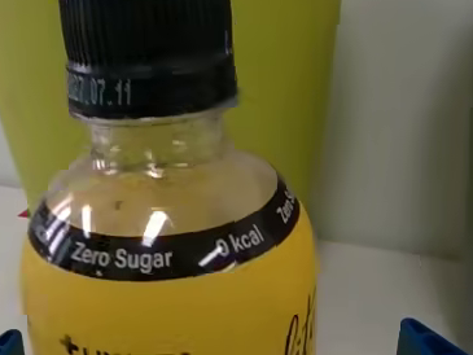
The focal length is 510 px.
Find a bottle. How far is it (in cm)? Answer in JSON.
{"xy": [169, 303], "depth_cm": 8.1}
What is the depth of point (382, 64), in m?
0.336
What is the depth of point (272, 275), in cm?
8.7
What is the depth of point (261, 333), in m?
0.087
